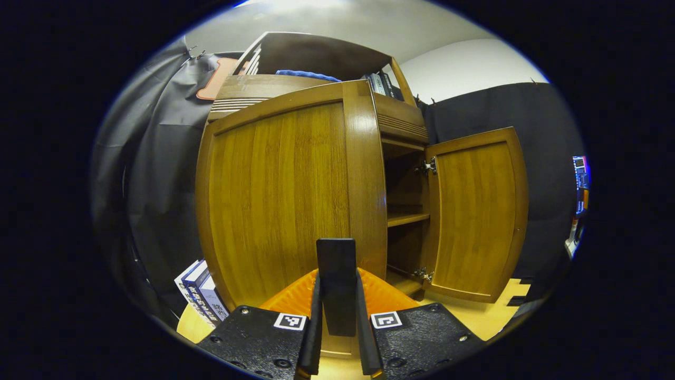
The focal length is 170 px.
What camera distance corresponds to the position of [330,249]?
0.114 meters

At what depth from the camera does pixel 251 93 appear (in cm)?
24.7

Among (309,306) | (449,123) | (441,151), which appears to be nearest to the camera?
(309,306)

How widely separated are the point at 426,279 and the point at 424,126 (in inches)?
21.24

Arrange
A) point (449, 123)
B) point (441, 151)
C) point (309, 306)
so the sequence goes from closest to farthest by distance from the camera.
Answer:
point (309, 306) → point (441, 151) → point (449, 123)

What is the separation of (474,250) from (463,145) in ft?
0.996

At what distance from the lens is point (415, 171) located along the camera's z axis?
0.480m

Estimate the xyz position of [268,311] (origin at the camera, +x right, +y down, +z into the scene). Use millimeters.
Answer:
(-37, 72, 63)

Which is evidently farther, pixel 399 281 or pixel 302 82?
pixel 399 281

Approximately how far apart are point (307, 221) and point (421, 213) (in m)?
0.405

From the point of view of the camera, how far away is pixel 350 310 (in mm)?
100

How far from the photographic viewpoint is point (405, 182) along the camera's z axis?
20.79 inches

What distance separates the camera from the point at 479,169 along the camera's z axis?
0.298 meters

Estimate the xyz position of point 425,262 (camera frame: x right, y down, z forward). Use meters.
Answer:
(0.276, 0.250, 0.431)

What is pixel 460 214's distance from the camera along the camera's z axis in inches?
13.61

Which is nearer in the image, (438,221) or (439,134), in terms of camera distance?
(438,221)

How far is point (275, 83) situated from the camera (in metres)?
0.268

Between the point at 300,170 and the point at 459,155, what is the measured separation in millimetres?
399

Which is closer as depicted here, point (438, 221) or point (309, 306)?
point (309, 306)

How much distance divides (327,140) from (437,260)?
0.471m

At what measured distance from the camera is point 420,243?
0.464 meters

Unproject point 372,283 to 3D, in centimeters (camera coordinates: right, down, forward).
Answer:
(2.6, 7.5, 10.4)

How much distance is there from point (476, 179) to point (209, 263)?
591mm
